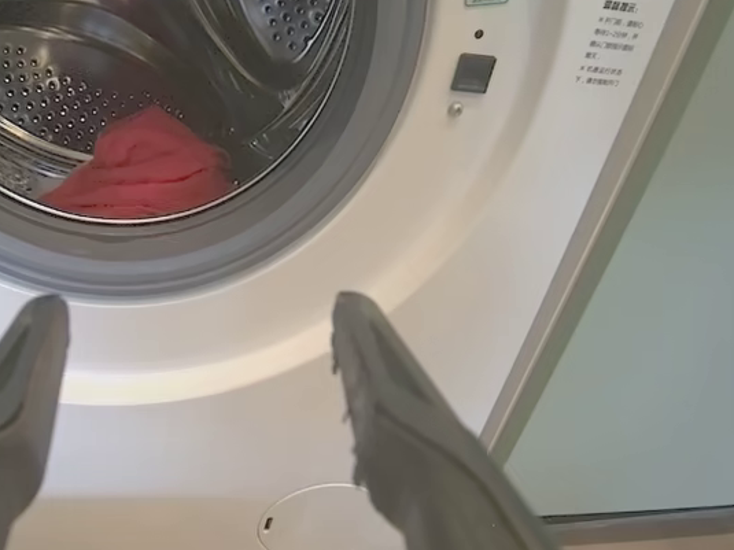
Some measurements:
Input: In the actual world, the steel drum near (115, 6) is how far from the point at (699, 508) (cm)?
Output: 76.7 centimetres
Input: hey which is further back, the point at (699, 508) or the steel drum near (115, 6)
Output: the point at (699, 508)
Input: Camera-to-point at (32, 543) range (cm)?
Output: 52.4 centimetres
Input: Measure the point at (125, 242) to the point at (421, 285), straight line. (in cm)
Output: 19.9 centimetres
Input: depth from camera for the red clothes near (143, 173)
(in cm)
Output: 55.4 centimetres
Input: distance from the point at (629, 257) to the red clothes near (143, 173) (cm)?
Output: 37.8 centimetres
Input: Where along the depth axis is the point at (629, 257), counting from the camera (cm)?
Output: 50.9 centimetres
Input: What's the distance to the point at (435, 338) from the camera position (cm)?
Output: 49.4 centimetres
